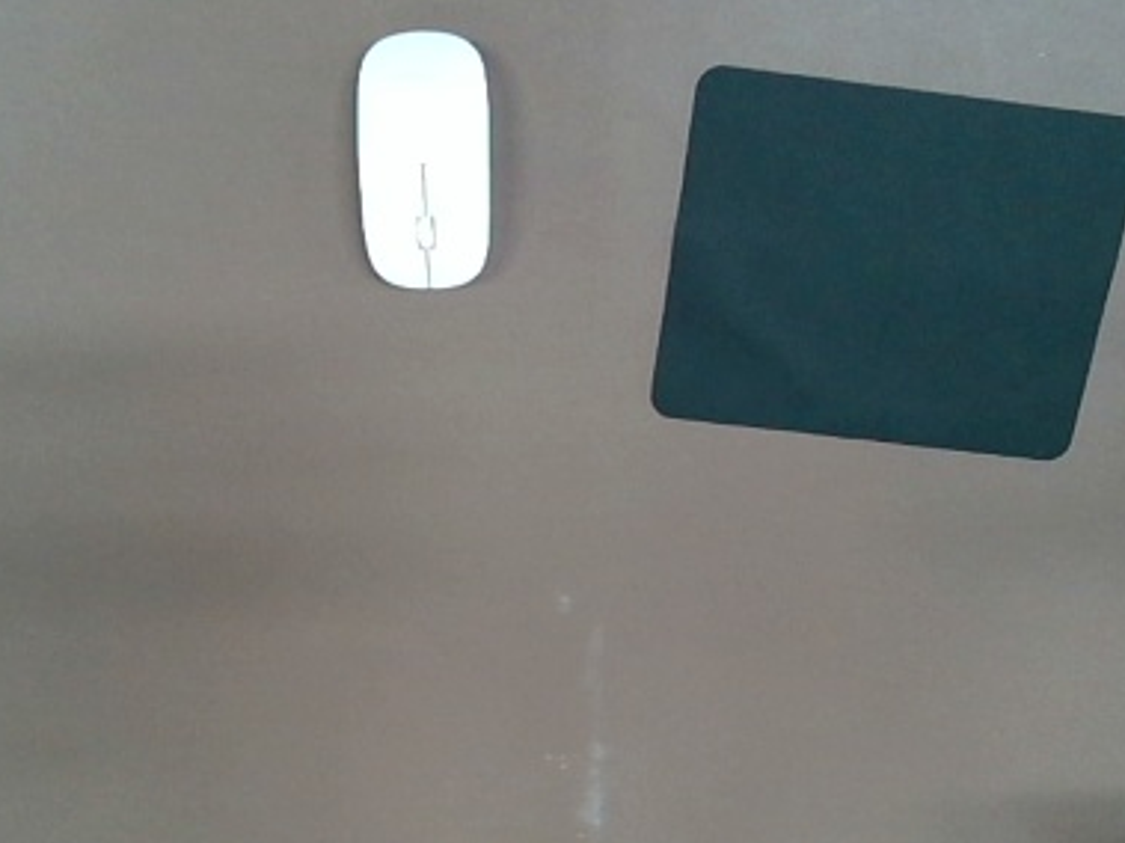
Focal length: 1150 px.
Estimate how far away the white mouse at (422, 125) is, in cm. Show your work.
True size ≈ 11.3 cm
Edge pixels: (422, 31), (422, 289)
Size in pixels = 289 - 31 = 258 px
Distance from the camera = focal length × true size / size in pixels = 1150 × 11.3 / 258 = 50.4 cm
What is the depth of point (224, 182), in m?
0.530
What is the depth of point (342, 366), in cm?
55.3
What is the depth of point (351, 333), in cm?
54.8
